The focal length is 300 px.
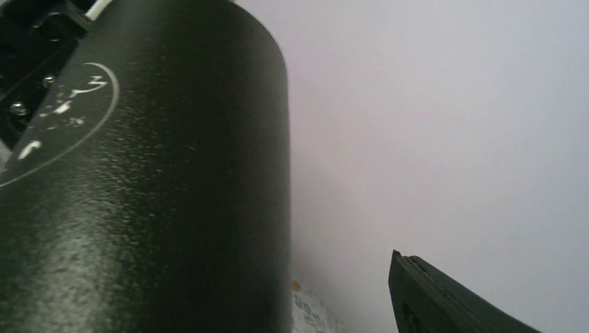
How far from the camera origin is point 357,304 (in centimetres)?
59.1

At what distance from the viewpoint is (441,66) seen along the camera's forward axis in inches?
17.65

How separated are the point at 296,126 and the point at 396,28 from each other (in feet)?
0.805

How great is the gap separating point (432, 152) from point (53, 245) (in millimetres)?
498

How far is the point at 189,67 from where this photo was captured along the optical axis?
78 millimetres

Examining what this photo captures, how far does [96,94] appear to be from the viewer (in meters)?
0.071

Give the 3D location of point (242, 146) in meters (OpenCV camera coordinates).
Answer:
(-0.014, -0.006, 0.078)

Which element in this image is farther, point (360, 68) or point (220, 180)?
point (360, 68)

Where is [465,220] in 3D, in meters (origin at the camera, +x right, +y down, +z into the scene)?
(0.265, 0.080, 0.465)

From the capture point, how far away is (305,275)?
650 mm

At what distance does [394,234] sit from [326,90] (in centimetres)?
28.7

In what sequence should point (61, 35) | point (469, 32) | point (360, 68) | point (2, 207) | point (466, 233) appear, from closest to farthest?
point (2, 207) < point (61, 35) < point (469, 32) < point (466, 233) < point (360, 68)

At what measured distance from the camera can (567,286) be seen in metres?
0.410

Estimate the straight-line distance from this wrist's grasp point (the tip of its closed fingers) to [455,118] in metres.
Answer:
0.441

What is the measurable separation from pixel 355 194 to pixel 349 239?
93 millimetres

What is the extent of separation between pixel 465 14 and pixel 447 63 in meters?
0.068

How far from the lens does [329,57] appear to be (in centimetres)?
53.5

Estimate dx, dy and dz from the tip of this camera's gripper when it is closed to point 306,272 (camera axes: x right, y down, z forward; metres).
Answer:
(0.022, 0.190, 0.550)

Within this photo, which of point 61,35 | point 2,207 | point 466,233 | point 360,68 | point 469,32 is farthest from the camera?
point 360,68

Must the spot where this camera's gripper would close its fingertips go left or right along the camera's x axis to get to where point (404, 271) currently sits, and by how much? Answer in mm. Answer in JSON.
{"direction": "right", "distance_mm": 31}

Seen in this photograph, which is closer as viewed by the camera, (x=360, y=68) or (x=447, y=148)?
(x=447, y=148)

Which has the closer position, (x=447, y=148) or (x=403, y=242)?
(x=447, y=148)

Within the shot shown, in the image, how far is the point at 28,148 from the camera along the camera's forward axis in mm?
66

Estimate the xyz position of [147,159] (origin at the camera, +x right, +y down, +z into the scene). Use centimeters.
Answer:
(-3.1, -0.2, 6.2)

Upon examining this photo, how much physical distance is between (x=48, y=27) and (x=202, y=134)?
0.413 ft

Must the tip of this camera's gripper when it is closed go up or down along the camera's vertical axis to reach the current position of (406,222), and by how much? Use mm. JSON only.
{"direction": "down", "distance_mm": 58}

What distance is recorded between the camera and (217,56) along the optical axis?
0.085 metres
